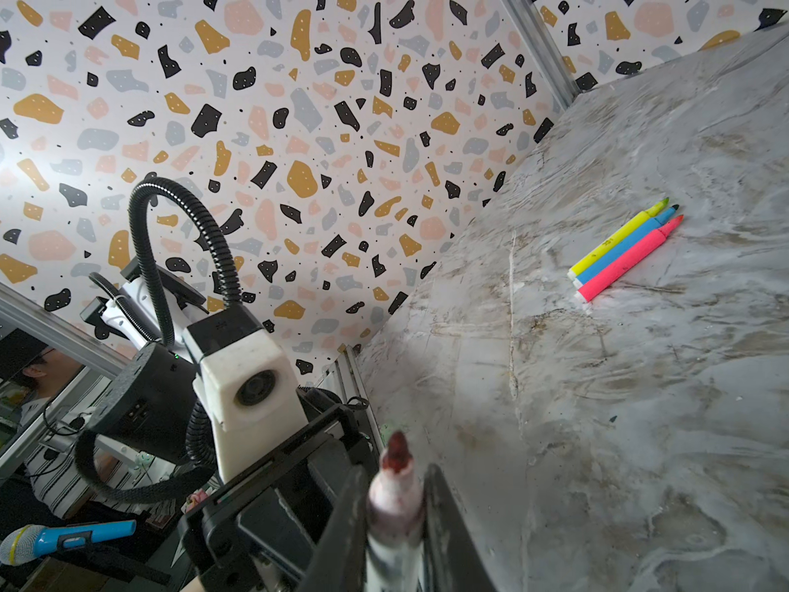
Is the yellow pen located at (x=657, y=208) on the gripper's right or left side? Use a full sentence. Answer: With the gripper as reference, the yellow pen located at (x=657, y=208) sits to the right.
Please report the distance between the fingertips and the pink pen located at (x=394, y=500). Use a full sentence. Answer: The straight-line distance between the gripper tips and the pink pen located at (x=394, y=500) is 0.025 m.
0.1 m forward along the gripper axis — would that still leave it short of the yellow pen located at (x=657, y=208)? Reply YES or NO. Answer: YES
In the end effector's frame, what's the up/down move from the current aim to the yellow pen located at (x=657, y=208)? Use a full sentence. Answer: The TCP, moving up or down in the tool frame to center on the yellow pen located at (x=657, y=208), needs to go 0.002 m up.
